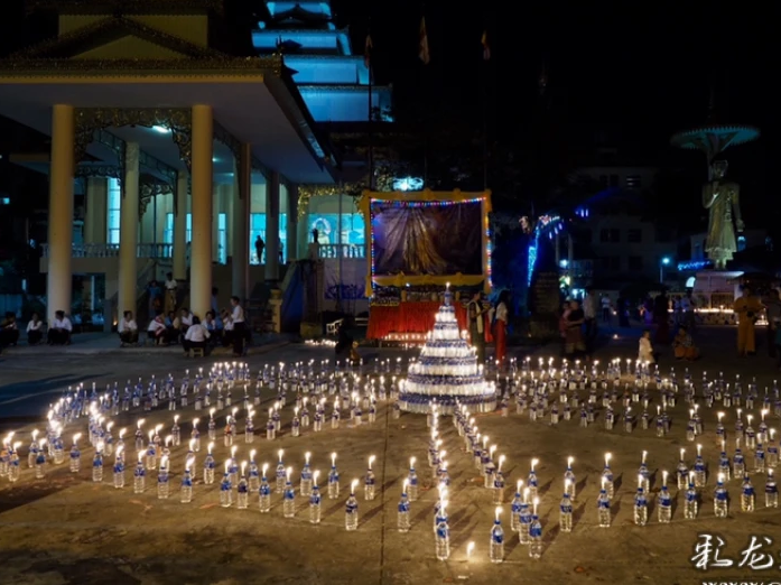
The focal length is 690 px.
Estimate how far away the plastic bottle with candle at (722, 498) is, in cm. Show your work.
Edges: (721, 473), (721, 517)
True span ≈ 38.7 cm
Span in pixels = 517 - 473 = 44 px
Depth = focal length * true span / span in pixels = 690 * 38.7 / 44 = 606.9 cm
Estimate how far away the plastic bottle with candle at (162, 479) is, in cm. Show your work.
Edges: (163, 456), (162, 498)
True span ≈ 40.6 cm
Span in pixels = sqrt((163 - 162)^2 + (498 - 456)^2) = 42 px
Depth = focal length * true span / span in pixels = 690 * 40.6 / 42 = 667.0 cm
